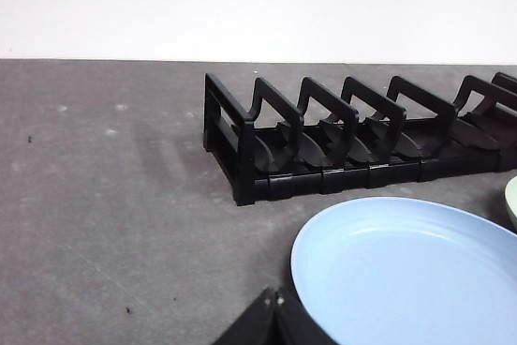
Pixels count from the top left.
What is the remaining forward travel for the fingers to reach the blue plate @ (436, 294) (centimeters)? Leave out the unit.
14.6
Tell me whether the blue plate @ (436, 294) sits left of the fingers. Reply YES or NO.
NO.
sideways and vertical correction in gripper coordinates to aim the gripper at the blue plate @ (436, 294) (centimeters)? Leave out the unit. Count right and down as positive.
11.4, 8.4
